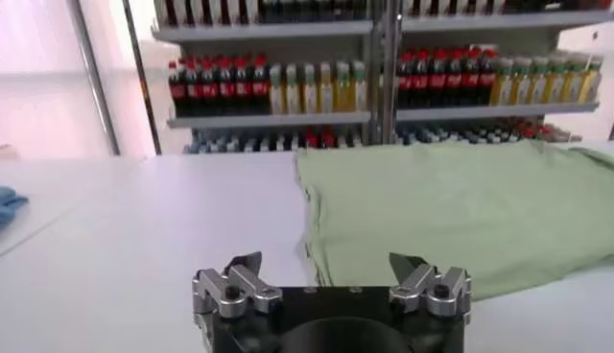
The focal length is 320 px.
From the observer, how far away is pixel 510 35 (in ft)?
5.11

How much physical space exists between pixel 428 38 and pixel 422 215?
1.40 m

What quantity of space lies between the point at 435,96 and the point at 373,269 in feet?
4.01

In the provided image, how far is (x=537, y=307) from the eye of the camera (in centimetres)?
28.4

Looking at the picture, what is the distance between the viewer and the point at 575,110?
53.53 inches

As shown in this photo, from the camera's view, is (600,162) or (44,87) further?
(44,87)

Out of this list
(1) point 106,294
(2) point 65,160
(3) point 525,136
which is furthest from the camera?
(3) point 525,136

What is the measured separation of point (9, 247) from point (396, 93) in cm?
119.9

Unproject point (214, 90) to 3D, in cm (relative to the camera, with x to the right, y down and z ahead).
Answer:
(-39.1, -38.3, 133.3)

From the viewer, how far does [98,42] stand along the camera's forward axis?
1.82m

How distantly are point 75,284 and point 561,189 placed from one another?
0.67 m

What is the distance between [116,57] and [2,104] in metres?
0.82

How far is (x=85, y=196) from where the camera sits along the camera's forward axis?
0.53 metres

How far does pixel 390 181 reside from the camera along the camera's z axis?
0.54 metres

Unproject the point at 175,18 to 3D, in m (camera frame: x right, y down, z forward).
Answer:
(-0.532, -0.656, 1.266)

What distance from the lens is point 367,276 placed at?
1.074ft

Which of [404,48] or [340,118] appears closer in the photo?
[340,118]

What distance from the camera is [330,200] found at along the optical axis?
48.8 cm

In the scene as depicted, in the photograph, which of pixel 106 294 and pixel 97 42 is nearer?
pixel 106 294

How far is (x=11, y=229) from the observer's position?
0.45m

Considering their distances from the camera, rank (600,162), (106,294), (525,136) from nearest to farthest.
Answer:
(106,294), (600,162), (525,136)

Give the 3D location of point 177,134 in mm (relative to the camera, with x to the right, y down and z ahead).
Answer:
(-764, -277, 1867)

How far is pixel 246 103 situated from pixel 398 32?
2.203ft
